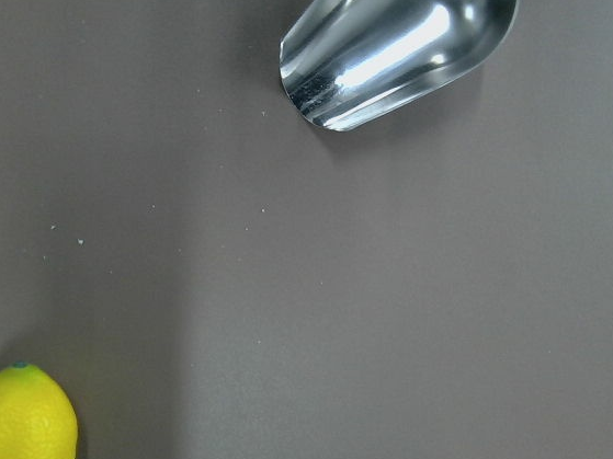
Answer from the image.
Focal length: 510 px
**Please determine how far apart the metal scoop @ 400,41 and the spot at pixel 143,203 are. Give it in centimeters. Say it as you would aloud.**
nineteen centimetres

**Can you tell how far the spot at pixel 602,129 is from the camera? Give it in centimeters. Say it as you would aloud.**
thirty-five centimetres

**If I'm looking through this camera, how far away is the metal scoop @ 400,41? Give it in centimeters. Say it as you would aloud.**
thirty-one centimetres

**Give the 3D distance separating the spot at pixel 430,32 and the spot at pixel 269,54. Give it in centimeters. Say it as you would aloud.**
ten centimetres

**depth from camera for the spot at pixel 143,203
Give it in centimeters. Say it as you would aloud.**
thirty-three centimetres

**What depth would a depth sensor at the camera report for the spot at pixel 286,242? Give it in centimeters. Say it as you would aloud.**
thirty-three centimetres

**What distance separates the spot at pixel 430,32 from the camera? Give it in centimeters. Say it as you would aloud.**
thirty-one centimetres

